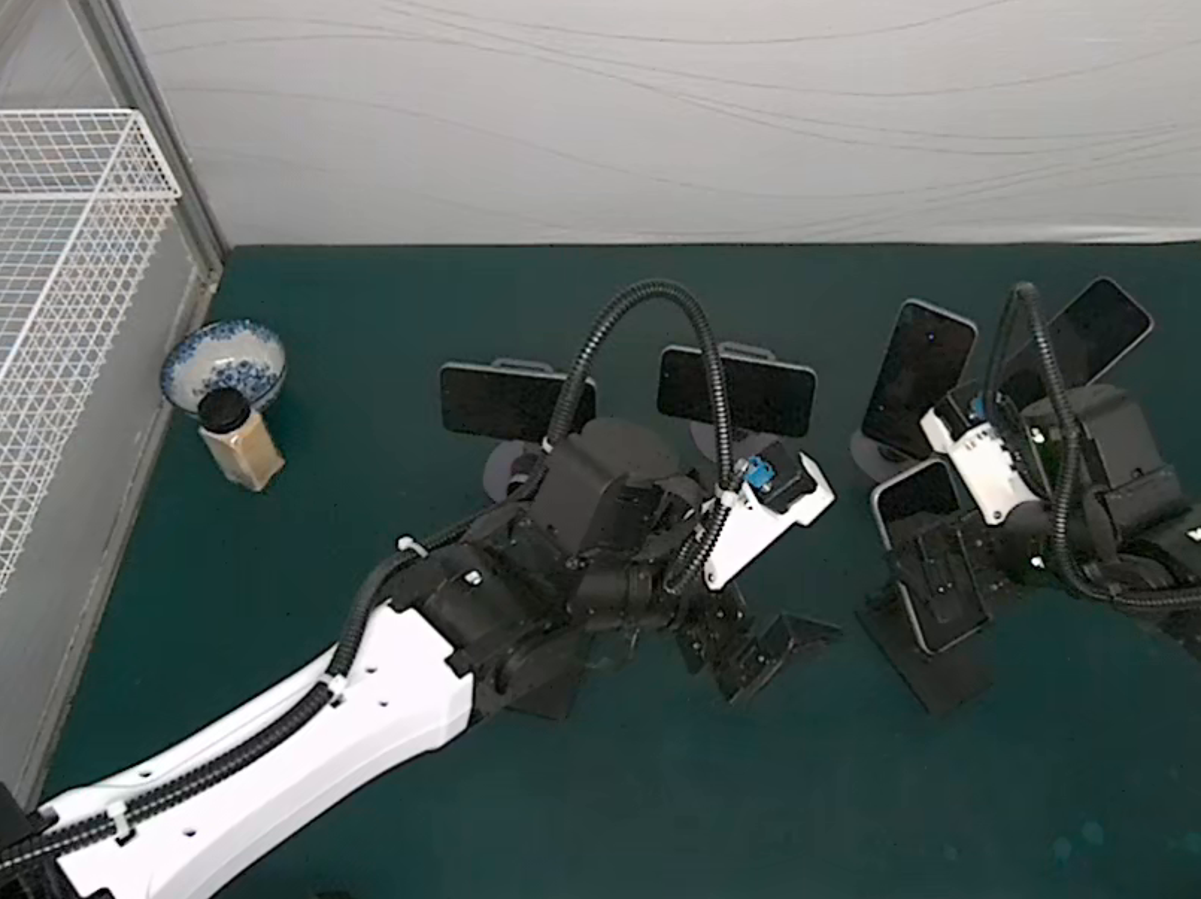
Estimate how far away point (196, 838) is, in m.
0.439
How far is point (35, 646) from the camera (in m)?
0.934
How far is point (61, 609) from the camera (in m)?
0.976
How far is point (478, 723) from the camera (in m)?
0.558
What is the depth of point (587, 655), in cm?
93.5
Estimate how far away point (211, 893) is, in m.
0.458
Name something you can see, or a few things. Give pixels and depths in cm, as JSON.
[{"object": "blue white bowl", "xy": [243, 355], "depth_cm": 111.0}]
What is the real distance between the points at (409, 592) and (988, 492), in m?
0.395
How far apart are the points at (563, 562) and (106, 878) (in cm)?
24.4
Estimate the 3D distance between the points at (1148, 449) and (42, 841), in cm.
58.0
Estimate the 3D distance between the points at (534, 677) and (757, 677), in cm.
16.4
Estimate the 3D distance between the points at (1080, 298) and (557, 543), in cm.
63.3
